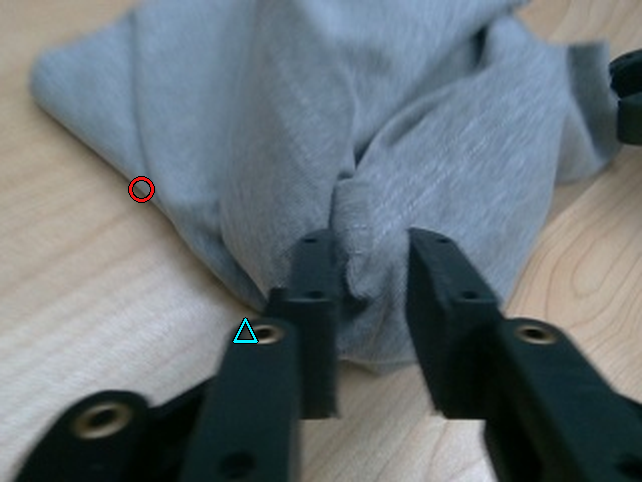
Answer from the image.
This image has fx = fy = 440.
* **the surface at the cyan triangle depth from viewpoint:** 0.07 meters
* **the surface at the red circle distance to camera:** 0.16 meters
